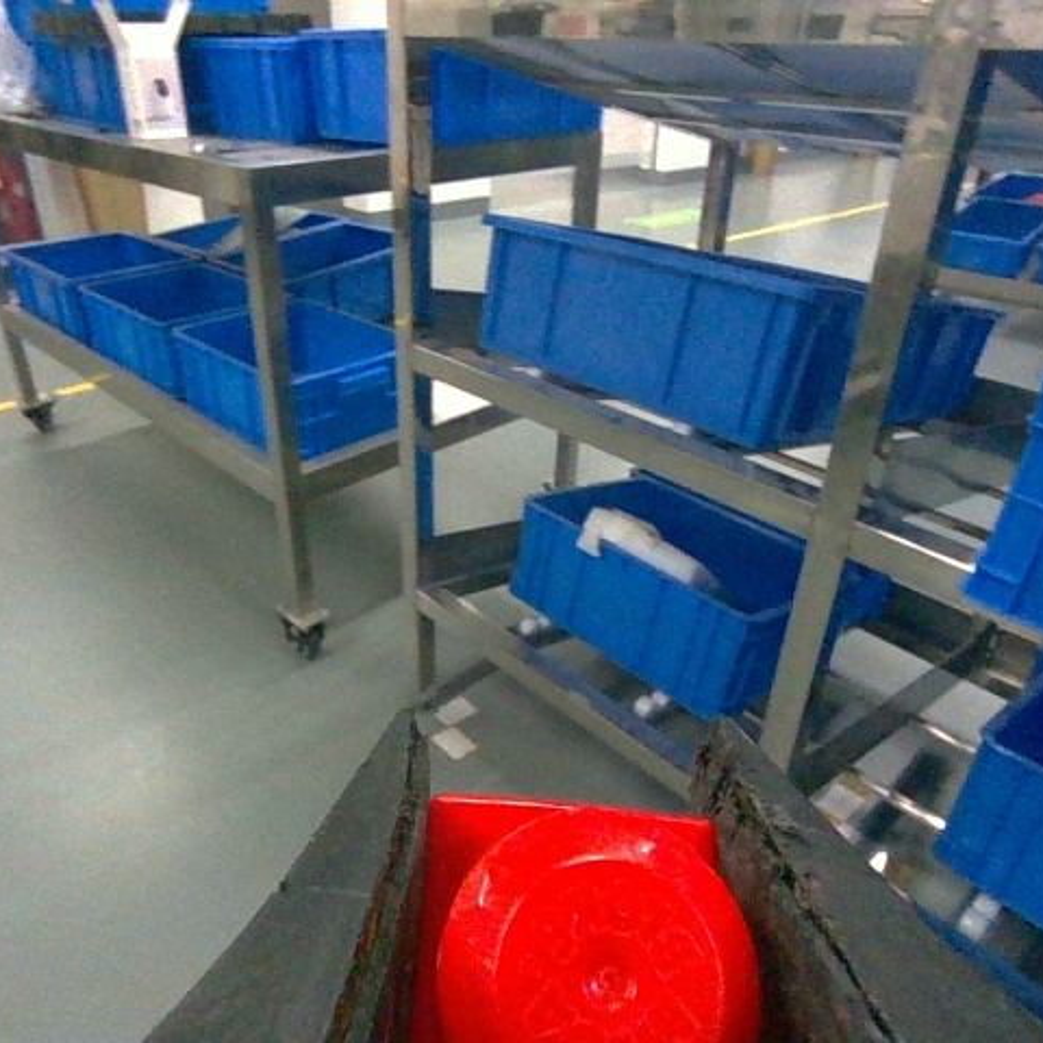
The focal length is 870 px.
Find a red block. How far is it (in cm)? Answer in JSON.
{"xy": [583, 935], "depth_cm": 7.2}
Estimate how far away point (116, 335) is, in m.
1.92
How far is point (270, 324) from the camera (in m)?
1.36
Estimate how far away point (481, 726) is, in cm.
153.6
